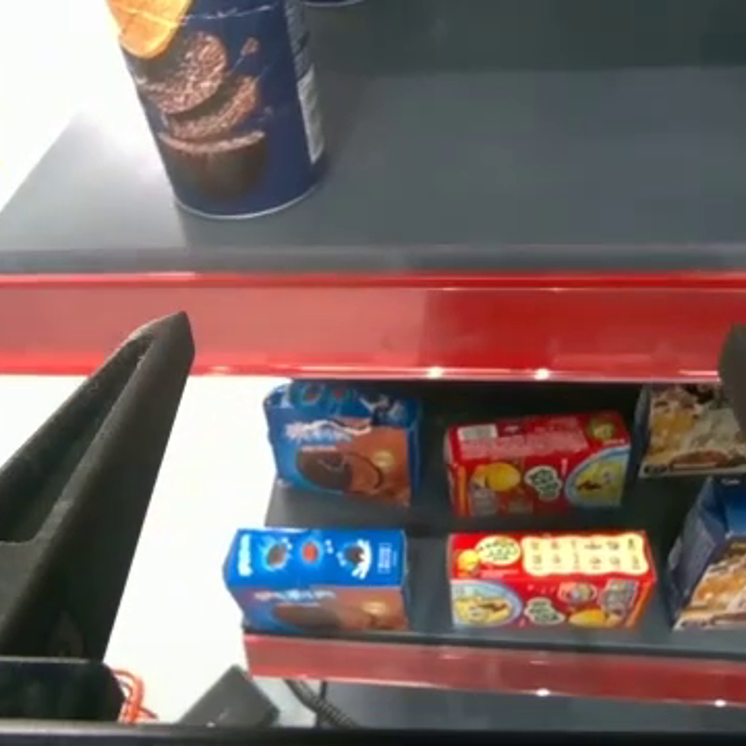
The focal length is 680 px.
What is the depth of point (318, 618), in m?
0.512
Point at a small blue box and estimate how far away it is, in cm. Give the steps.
Location: (316, 579)
Edge pixels: (226, 581), (405, 581)
Size in pixels = 405 - 226 = 179 px
Real size ≈ 12.9 cm
Distance from the camera = focal length * real size / size in pixels = 680 * 12.9 / 179 = 49.0 cm
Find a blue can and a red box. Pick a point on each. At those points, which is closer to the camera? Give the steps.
Blue can: pixel (216, 50), depth ≈ 21.5 cm
Red box: pixel (537, 579), depth ≈ 47.8 cm
Comparison: 21.5 < 47.8
Closer: blue can
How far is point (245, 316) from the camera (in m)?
0.247
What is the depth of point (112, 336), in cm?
25.3
